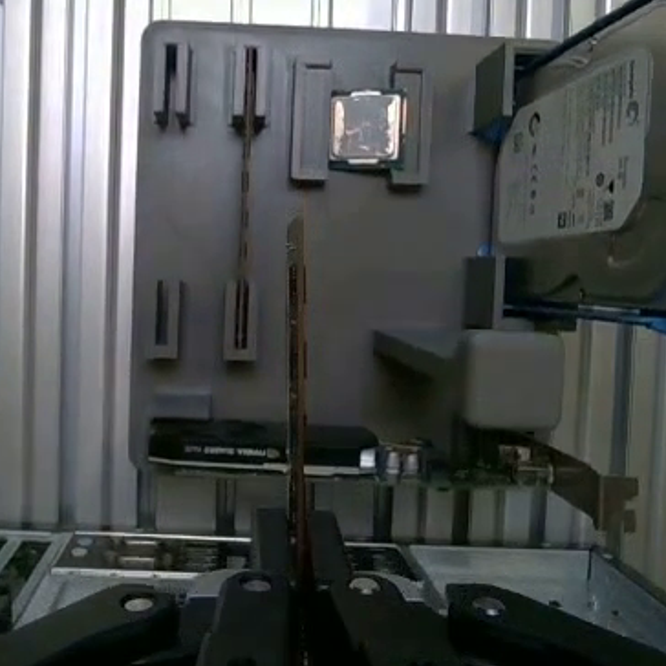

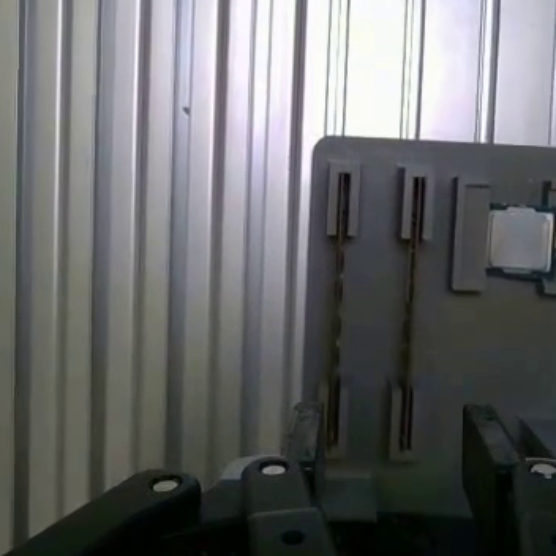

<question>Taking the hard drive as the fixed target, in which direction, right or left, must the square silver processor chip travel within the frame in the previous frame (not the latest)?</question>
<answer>right</answer>
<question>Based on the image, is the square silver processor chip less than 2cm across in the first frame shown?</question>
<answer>no</answer>
